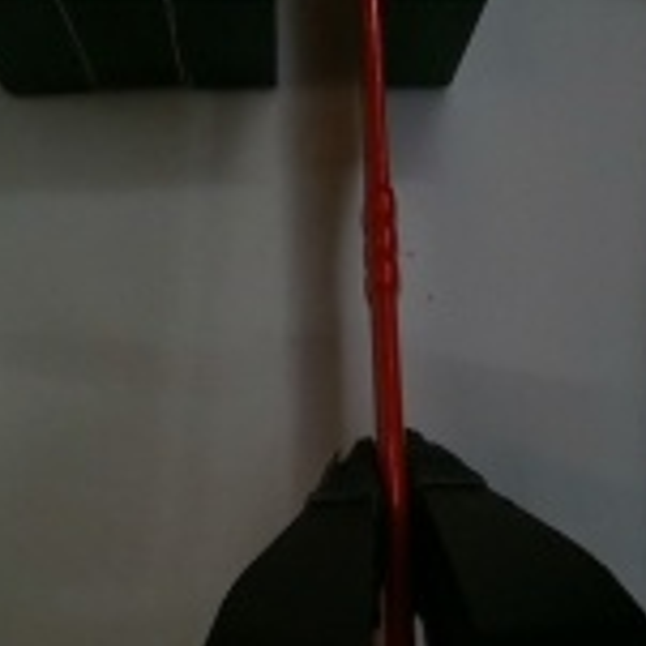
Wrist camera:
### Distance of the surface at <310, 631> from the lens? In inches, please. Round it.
Its depth is about 3 in.

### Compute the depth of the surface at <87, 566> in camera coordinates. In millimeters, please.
I'd estimate 167 mm.

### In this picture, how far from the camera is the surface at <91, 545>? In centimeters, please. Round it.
I'd estimate 17 cm.

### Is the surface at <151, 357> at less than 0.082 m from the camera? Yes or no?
No

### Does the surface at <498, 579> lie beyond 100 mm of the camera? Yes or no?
No

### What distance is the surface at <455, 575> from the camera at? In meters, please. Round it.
The depth is 0.09 m.

